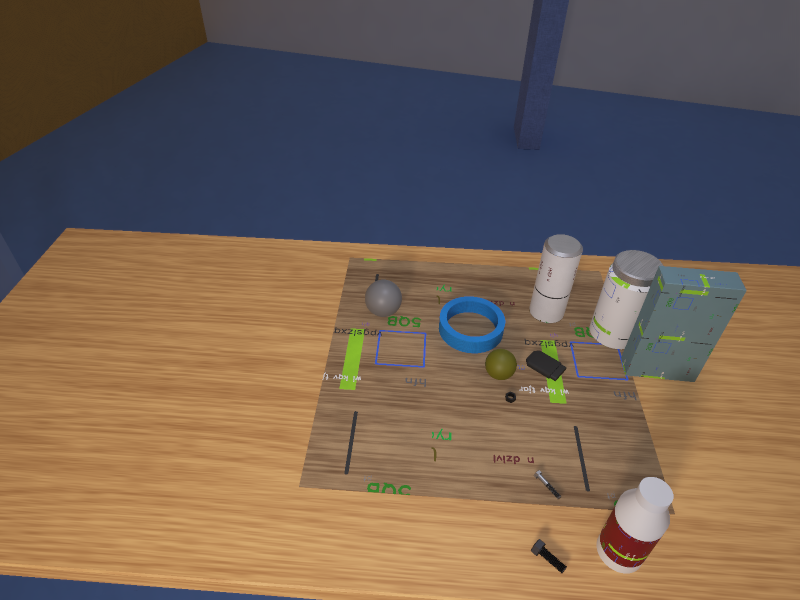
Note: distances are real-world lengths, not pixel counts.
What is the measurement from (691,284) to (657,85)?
11.681ft

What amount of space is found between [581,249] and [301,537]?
0.515m

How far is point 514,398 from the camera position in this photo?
2.435 feet

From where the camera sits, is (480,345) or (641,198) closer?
(480,345)

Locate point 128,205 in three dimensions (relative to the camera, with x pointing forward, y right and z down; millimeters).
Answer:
(2663, -1288, -448)

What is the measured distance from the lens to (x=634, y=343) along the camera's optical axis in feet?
2.484

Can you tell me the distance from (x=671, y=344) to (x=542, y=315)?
183 mm

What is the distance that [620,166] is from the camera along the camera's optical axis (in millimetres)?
3018

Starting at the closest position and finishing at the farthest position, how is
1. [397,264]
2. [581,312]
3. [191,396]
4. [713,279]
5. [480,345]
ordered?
[713,279], [191,396], [480,345], [581,312], [397,264]

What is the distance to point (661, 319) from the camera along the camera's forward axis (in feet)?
2.322

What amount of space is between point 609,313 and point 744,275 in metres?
0.344

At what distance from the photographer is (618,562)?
57.4 cm

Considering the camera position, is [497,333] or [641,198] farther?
[641,198]

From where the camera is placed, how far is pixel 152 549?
0.595 meters

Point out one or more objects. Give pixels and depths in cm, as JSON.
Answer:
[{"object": "bolt", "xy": [547, 555], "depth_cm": 58.6}, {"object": "can", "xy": [555, 278], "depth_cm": 79.5}]

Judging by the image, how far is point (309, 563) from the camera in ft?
1.926

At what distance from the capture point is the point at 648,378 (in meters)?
0.781

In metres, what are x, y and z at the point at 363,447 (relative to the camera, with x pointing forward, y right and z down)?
(0.691, -0.045, 0.182)
